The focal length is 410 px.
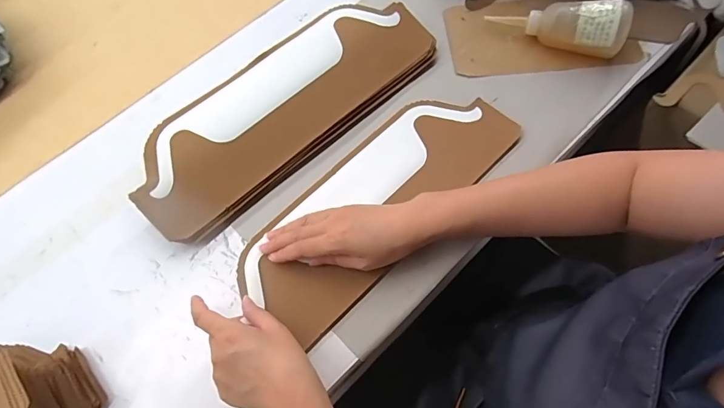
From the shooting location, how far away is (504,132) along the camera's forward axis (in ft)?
1.690

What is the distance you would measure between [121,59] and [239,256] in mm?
354

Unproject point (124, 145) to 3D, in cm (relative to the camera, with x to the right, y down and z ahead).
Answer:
(-30.4, -7.4, 51.9)

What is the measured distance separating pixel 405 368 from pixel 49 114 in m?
0.583

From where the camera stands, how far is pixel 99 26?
23.59 inches

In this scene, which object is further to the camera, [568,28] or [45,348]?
[568,28]

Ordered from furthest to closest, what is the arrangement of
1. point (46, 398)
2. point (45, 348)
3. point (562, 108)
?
1. point (562, 108)
2. point (45, 348)
3. point (46, 398)

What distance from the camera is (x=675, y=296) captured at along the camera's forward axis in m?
0.240

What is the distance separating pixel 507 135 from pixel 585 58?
163 mm

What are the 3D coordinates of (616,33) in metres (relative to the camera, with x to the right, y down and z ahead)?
(0.311, -0.208, 0.511)

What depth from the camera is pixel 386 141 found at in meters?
0.509

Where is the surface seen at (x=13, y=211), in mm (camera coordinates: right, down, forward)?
(-420, 10, 482)

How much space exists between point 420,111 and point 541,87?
0.166m

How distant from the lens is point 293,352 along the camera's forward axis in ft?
1.177

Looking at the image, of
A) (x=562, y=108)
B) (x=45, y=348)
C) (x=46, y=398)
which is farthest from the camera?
(x=562, y=108)

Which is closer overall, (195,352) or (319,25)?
(195,352)

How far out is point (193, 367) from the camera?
0.417 meters

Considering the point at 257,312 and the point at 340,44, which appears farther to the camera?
the point at 340,44

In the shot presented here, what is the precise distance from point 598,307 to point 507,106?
0.309 meters

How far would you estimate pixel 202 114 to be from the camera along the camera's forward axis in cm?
49.4

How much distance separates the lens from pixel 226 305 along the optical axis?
17.45 inches

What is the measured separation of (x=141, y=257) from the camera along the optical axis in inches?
18.39

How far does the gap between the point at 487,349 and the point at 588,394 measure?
240 mm
